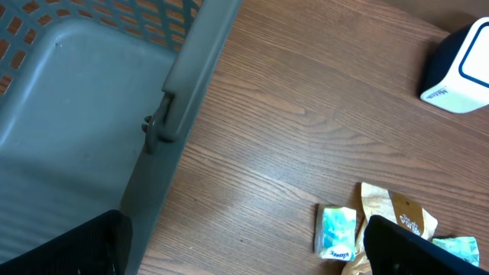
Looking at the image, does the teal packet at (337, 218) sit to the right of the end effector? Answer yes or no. Yes
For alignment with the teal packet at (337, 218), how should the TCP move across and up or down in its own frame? The sideways and vertical offset from the gripper's axis to the teal packet at (337, 218) is 13.2 cm to the right and 18.7 cm down.
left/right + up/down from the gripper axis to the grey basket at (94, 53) The in-plane displacement from the gripper axis to the grey basket at (94, 53) amounts to 21.4 cm to the left and 2.7 cm up.
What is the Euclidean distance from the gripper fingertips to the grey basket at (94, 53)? The straight-line distance between the gripper tips and the grey basket at (94, 53) is 36.5 cm.
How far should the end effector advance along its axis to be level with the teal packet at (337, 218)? The remaining forward travel before the fingers are even with the teal packet at (337, 218) is 19.8 cm.
